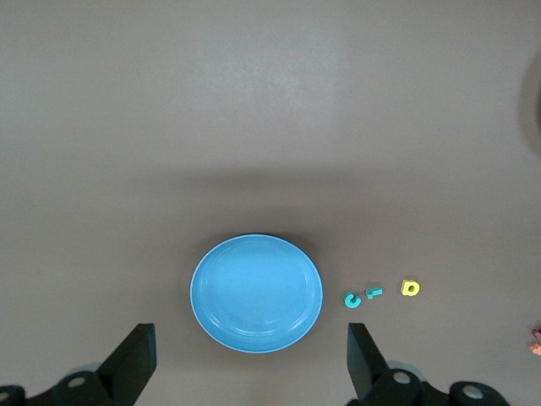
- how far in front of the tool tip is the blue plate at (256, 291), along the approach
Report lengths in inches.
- 13.3in
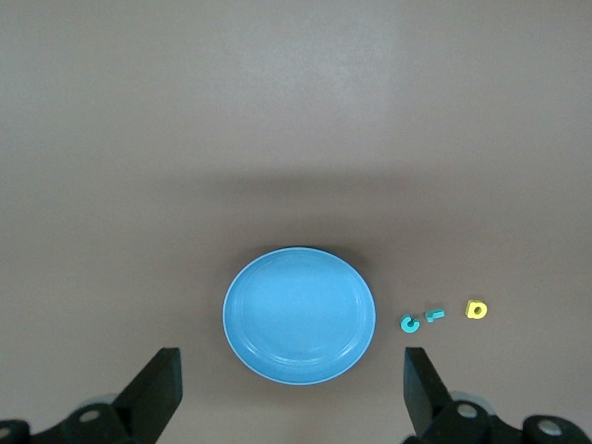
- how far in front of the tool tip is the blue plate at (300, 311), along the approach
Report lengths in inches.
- 13.4in
